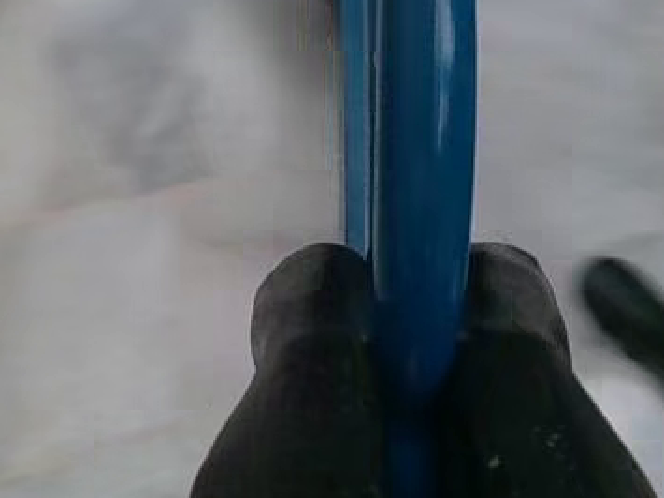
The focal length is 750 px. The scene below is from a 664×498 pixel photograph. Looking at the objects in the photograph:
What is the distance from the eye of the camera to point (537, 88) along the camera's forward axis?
78.7 centimetres

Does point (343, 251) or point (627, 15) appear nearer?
point (343, 251)

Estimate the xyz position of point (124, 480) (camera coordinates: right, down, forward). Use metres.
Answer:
(-0.182, 0.204, 0.654)

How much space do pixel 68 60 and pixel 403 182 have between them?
2.592 feet

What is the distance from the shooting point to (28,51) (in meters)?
0.786

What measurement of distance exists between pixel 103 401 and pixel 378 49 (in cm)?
65.4

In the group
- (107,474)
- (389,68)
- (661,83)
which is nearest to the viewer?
(389,68)

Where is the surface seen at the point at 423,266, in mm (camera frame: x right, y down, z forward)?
(9, 2, 70)

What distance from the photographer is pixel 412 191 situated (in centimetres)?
7.0

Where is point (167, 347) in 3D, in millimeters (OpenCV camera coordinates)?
(-151, 91, 691)

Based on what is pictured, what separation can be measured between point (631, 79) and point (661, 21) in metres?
0.075

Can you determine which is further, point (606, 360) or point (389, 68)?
point (606, 360)

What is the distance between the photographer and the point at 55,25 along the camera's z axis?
2.590 ft

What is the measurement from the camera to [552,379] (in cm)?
6.7

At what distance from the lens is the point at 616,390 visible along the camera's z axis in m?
0.716

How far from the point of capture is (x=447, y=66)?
0.229ft

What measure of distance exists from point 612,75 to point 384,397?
80.5cm

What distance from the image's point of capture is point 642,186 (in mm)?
775

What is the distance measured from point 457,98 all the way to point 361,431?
0.032 metres

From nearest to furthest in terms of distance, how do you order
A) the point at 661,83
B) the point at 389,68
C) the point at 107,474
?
the point at 389,68 < the point at 107,474 < the point at 661,83

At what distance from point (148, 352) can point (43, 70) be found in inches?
12.84

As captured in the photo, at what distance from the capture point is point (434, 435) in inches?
2.86
